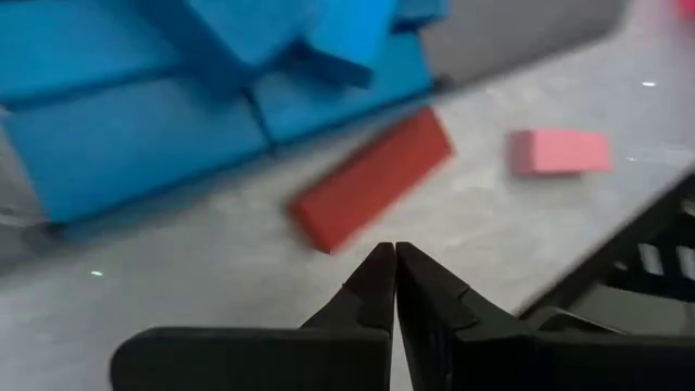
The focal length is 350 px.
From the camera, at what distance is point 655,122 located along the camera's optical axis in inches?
11.70

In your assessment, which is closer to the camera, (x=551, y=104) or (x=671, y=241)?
(x=551, y=104)

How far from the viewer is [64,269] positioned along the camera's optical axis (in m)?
0.10

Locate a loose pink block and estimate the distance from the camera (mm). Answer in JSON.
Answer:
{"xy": [559, 151], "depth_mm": 200}

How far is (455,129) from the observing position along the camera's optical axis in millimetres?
183

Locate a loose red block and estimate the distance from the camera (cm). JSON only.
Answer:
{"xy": [370, 180], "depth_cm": 14.2}

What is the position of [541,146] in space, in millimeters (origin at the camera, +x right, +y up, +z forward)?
(105, 29, 192)

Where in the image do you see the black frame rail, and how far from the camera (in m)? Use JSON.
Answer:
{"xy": [641, 270], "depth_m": 0.493}

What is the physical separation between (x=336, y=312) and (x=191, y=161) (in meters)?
0.07

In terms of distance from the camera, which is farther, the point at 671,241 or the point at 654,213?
the point at 671,241

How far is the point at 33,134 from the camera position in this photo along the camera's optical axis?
8.7cm

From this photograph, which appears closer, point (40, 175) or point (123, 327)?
point (40, 175)

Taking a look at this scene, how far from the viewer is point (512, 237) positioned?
205mm

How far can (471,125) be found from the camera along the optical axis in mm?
188

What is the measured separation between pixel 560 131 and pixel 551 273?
0.09 m

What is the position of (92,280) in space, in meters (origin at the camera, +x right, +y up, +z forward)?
(-0.080, -0.026, 0.108)

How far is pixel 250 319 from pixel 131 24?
0.10 metres

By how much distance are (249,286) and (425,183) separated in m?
0.09

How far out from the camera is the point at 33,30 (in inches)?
3.31

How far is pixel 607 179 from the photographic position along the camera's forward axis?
0.26 metres
